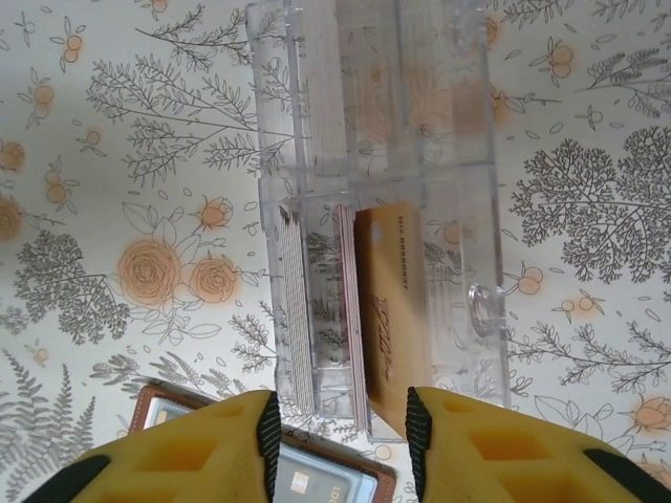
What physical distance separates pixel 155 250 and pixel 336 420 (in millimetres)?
146

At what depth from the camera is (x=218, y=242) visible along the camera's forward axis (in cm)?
23.9

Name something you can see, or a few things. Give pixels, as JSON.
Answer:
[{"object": "clear box", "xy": [482, 210]}]

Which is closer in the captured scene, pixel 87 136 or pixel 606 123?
pixel 606 123

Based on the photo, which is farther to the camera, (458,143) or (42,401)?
(42,401)

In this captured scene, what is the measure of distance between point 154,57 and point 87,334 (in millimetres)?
174

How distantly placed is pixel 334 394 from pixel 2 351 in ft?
0.712

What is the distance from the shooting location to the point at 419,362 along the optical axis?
140 mm

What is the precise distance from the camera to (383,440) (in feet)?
0.694

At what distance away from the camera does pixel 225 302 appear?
24.0 centimetres

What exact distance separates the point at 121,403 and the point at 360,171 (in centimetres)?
20.4

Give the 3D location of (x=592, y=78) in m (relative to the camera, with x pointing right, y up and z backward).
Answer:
(0.132, 0.090, -0.209)

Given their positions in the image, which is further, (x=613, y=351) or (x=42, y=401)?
(x=42, y=401)

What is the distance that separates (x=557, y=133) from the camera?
213mm

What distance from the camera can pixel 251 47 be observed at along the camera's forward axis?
23.2cm

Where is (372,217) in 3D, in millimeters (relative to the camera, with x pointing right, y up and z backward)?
(13, 13, -159)

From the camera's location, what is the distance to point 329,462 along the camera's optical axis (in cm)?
22.5

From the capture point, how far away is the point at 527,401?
0.220 metres
